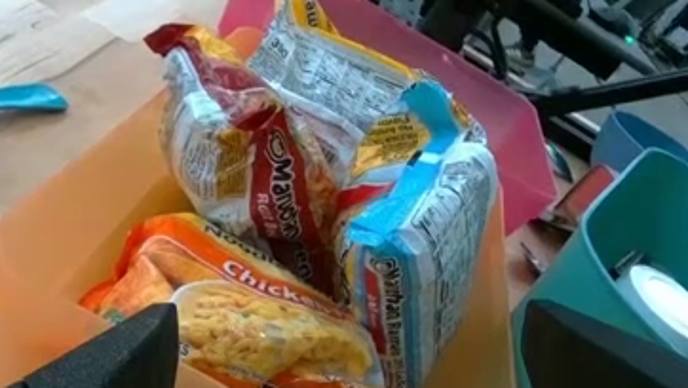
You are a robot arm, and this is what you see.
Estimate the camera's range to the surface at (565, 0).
roughly 1130 mm

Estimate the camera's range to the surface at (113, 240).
roughly 244 mm

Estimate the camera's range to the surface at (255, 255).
roughly 254 mm

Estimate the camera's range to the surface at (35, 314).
roughly 171 mm

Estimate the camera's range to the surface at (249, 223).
roughly 264 mm

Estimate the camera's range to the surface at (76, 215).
roughly 216 mm

